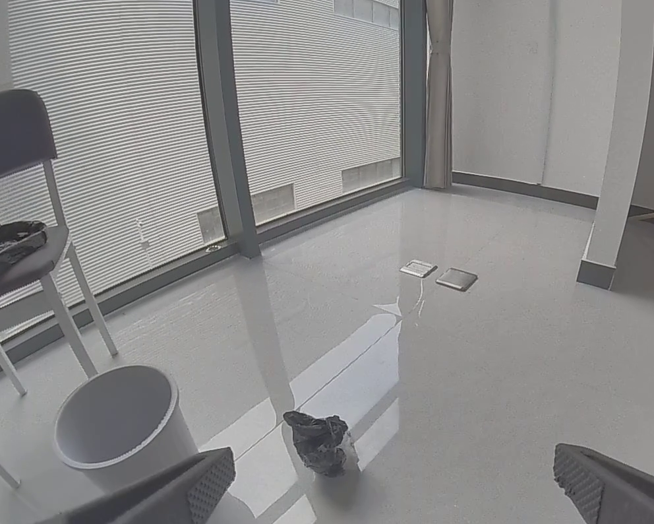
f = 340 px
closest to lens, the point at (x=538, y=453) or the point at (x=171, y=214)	the point at (x=538, y=453)
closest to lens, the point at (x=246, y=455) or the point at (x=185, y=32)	the point at (x=246, y=455)
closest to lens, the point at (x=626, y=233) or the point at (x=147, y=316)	the point at (x=147, y=316)
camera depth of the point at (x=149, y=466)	16.8 inches
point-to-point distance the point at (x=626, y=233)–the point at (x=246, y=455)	84.6 inches
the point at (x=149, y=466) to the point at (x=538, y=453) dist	27.7 inches
